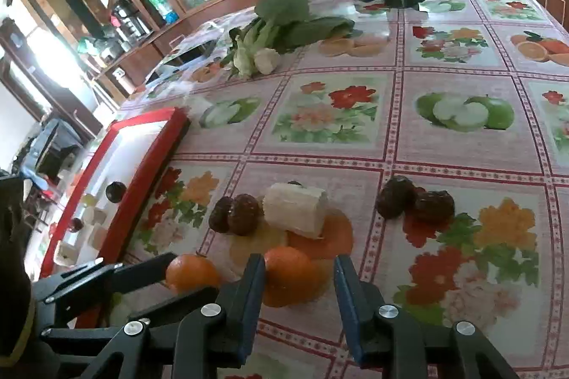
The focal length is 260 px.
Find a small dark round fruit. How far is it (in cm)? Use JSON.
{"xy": [219, 214], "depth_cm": 18.3}
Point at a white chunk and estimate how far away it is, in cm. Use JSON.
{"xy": [297, 208], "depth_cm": 14.9}
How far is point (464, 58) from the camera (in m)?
0.198
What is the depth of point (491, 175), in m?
0.137
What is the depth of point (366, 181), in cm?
17.2
